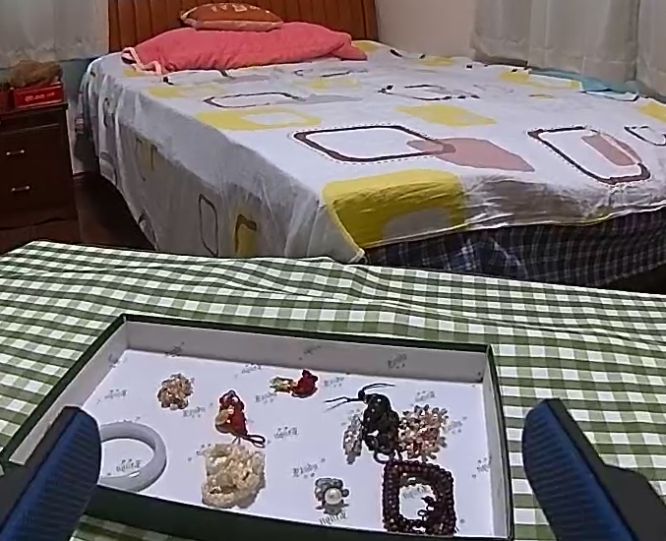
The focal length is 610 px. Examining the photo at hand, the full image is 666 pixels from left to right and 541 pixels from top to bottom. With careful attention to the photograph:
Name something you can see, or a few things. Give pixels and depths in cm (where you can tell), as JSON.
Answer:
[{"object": "small pearl ring", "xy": [330, 494]}, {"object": "green tray", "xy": [288, 531], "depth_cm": 32.0}]

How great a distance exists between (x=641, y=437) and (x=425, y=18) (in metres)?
2.60

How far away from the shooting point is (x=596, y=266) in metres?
1.07

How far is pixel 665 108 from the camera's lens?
1541mm

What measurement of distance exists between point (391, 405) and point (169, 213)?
1020 mm

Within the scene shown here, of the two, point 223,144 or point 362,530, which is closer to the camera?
point 362,530

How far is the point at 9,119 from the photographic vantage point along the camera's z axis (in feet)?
6.58

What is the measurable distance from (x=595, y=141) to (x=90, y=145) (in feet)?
6.97

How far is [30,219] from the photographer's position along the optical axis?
2.19 m

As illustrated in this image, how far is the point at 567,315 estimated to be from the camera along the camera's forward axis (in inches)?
25.43

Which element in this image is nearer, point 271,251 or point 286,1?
point 271,251

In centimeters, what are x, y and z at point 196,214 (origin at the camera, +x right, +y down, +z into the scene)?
(-27.2, -11.0, 117.6)

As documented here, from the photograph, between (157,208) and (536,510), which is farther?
(157,208)

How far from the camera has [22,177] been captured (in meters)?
2.12

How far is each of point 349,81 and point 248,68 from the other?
581 mm

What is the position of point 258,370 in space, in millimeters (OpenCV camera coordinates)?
(-64, 86, 513)

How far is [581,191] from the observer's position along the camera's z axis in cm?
98.6

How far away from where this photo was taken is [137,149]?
1582mm
